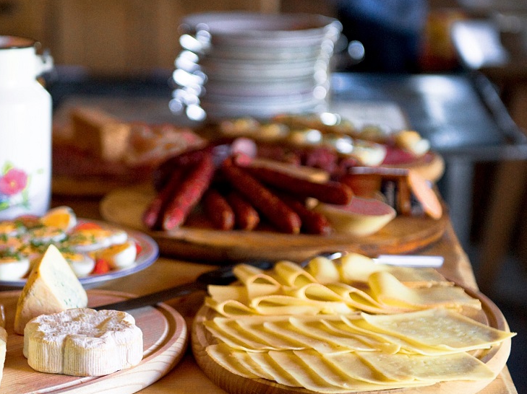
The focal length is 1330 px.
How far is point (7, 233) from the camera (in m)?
1.402
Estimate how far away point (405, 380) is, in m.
1.100
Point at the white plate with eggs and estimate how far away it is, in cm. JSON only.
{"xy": [24, 244], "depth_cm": 137.1}
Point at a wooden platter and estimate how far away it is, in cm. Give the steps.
Pixel: (264, 241)
Endpoints: (103, 215), (434, 241)
Size in the image = sqrt((434 - 103)^2 + (241 - 215)^2) = 332 px
Actual size ≈ 37.1 cm
Distance = focal length * actual size / size in the image = 1330 * 37.1 / 332 = 148.6 cm
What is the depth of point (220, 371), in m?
1.142
